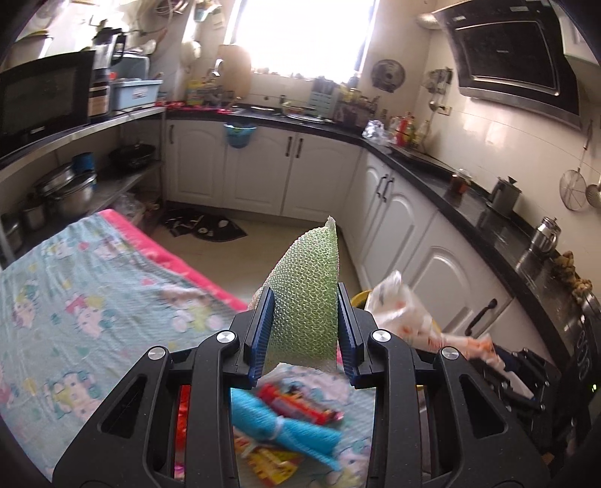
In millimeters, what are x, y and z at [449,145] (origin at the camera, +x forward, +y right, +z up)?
(1232, 1007, 630)

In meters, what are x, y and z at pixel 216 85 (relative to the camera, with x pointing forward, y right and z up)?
(1.361, -0.622, 1.139)

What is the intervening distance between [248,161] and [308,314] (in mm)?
1377

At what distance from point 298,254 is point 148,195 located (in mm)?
1501

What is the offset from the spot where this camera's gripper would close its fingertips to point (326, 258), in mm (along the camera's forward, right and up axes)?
(-6, 14, 24)

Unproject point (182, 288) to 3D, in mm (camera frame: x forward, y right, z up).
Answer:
(357, -202, -86)

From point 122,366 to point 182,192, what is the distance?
4.673ft

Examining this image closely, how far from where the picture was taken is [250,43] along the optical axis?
134.6cm

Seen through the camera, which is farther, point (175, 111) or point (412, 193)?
point (175, 111)

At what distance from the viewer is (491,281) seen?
403mm

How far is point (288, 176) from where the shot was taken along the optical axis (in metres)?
1.425

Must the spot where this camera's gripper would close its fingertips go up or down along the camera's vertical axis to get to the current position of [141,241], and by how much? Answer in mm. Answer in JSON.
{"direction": "up", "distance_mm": 30}

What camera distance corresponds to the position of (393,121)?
59.17 inches

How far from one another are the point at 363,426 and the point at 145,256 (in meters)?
0.490

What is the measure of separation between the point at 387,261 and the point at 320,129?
0.850 m

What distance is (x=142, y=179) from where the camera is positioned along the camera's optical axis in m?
1.256

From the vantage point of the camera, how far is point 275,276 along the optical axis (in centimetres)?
12.7

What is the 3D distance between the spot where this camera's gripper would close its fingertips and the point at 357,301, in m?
0.399

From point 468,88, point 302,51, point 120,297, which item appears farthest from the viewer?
point 302,51

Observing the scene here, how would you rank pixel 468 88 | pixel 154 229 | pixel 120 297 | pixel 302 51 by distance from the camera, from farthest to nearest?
pixel 302 51, pixel 154 229, pixel 468 88, pixel 120 297

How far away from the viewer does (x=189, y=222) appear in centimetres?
142.2

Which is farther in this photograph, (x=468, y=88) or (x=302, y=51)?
(x=302, y=51)

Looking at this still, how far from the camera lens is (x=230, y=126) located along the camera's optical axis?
110.1 cm

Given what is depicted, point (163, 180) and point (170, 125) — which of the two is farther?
point (163, 180)

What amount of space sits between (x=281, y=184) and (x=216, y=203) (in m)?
0.465

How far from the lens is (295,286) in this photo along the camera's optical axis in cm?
11.9

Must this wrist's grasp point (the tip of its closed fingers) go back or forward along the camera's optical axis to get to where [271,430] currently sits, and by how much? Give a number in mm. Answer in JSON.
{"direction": "forward", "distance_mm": 51}
